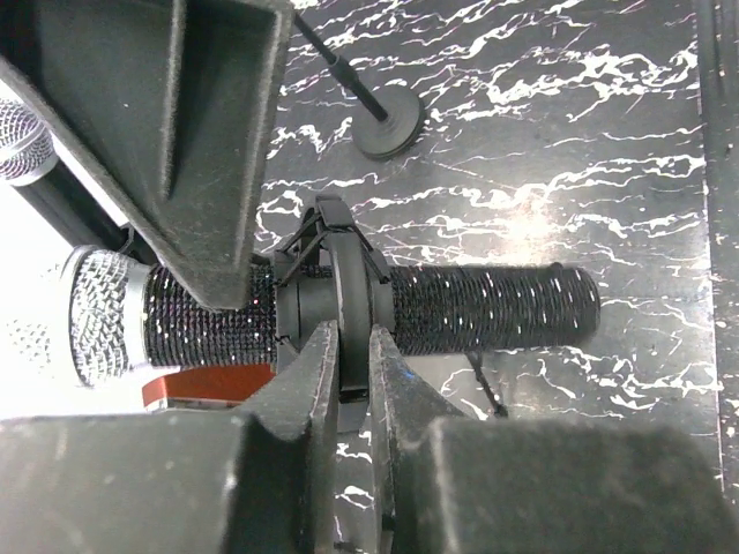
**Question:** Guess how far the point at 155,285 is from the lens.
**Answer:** 16.9 centimeters

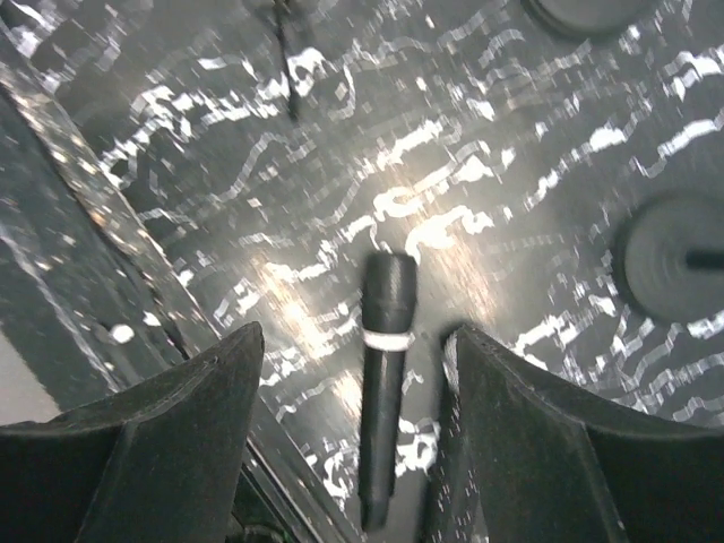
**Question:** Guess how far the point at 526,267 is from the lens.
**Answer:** 36.7 centimeters

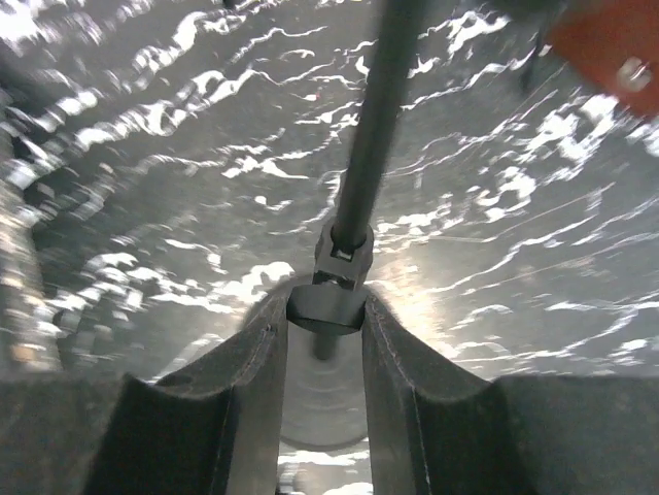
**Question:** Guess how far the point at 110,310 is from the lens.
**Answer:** 31.6 centimeters

